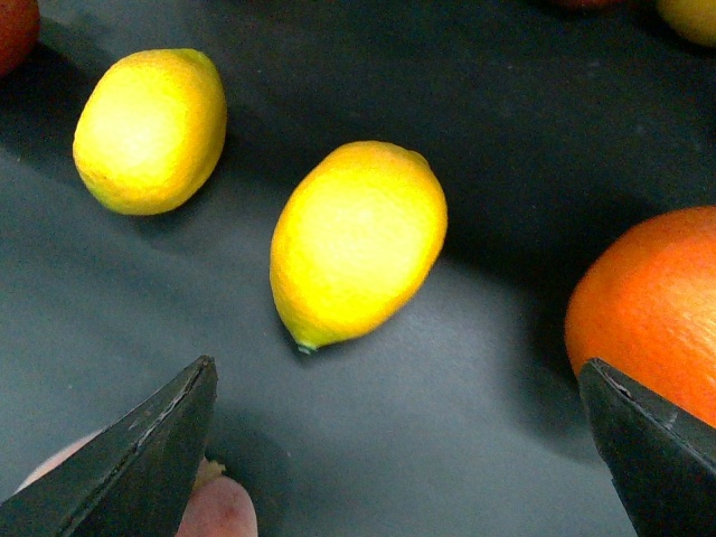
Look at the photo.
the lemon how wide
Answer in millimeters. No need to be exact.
79

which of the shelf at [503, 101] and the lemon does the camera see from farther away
shelf

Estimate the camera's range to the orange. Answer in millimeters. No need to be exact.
135

